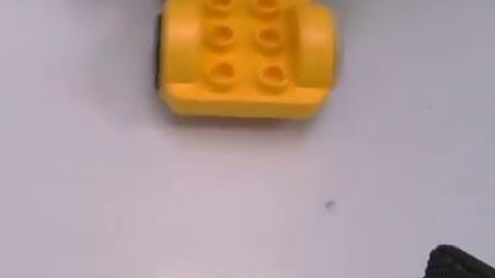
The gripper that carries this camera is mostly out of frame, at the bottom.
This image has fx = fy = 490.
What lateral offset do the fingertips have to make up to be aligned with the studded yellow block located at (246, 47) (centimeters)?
right 2cm
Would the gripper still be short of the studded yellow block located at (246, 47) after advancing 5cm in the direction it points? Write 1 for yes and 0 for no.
1
